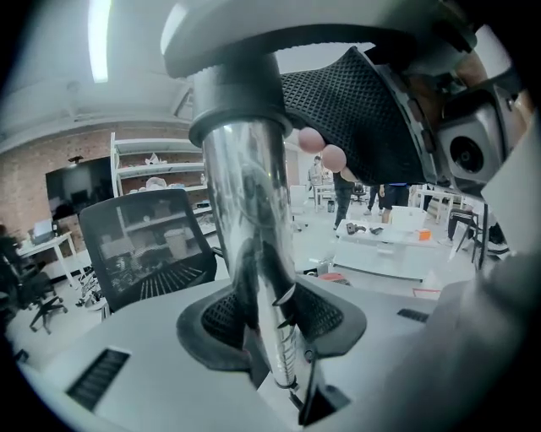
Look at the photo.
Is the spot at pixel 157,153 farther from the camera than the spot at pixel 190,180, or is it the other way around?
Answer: the spot at pixel 190,180
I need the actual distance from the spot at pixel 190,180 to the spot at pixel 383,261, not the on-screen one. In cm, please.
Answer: approx. 370 cm
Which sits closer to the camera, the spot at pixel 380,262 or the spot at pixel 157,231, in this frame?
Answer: the spot at pixel 157,231
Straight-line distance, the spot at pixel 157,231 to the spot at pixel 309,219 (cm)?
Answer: approx. 334 cm
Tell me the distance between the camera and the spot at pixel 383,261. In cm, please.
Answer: approx. 107 cm
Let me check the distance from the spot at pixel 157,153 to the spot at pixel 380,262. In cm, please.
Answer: approx. 408 cm
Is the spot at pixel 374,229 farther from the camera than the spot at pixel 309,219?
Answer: no
